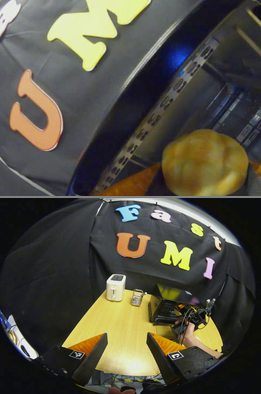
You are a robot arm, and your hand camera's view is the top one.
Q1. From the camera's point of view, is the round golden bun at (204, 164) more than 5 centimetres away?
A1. Yes.

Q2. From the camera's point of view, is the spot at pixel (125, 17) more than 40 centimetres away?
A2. Yes.

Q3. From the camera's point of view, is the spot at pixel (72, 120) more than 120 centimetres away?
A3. No.

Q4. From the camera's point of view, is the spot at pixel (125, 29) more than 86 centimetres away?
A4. No.

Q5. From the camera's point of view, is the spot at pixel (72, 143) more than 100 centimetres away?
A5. No.

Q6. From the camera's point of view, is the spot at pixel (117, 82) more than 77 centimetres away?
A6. No.

